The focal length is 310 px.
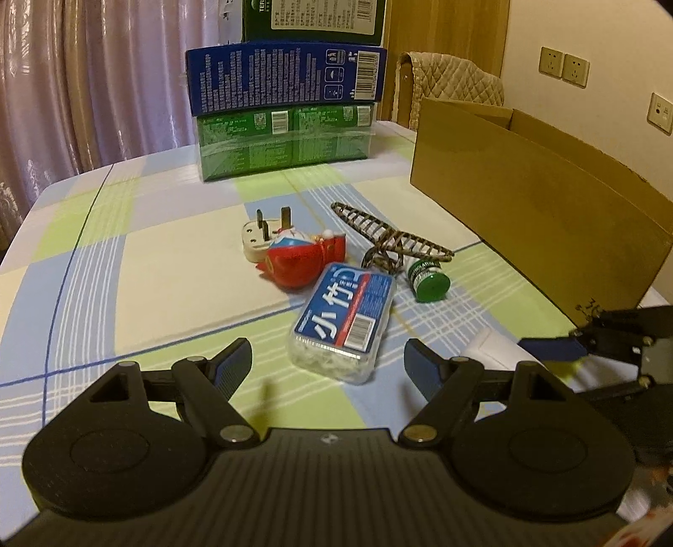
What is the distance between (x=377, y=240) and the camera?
249 millimetres

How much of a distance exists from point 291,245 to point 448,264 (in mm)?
160

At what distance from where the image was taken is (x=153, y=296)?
0.783 ft

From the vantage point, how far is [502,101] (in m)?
0.76

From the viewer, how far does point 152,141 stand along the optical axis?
3.688 feet

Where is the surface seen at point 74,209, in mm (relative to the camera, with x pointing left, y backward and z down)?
(374, -343, -85)

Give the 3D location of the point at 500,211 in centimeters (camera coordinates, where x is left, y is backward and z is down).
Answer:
(-18.0, -29.3, -5.9)

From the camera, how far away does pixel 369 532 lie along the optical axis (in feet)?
0.12

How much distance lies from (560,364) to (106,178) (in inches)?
25.70

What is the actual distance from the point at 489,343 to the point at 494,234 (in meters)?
0.16

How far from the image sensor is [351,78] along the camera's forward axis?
38.9cm

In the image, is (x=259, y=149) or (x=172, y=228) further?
(x=259, y=149)

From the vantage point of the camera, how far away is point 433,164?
1.217ft

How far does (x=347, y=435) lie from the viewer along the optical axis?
60mm

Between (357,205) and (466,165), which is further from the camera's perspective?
(357,205)

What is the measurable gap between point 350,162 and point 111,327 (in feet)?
1.31

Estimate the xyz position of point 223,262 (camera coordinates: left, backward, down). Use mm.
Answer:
(97, -278, -4)

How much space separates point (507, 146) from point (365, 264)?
0.18m

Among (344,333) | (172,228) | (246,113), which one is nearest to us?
(344,333)

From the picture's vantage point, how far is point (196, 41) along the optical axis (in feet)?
3.11

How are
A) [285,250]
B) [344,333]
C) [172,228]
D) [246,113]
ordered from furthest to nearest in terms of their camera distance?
[246,113] > [172,228] > [285,250] > [344,333]

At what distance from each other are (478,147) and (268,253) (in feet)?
0.81

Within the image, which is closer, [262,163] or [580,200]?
[580,200]
